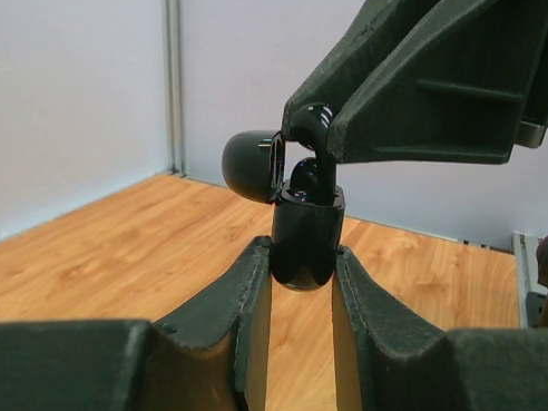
1. How far into the scene is the point at (11,194), counting from the camera?
0.693 meters.
2. The point at (380,244): how much farther than the point at (482,50)?
0.555 meters.
3. How far off is the point at (482,50) from the point at (544,383)?
0.142 meters.
4. Say the depth of the point at (349,192).
0.879 meters.
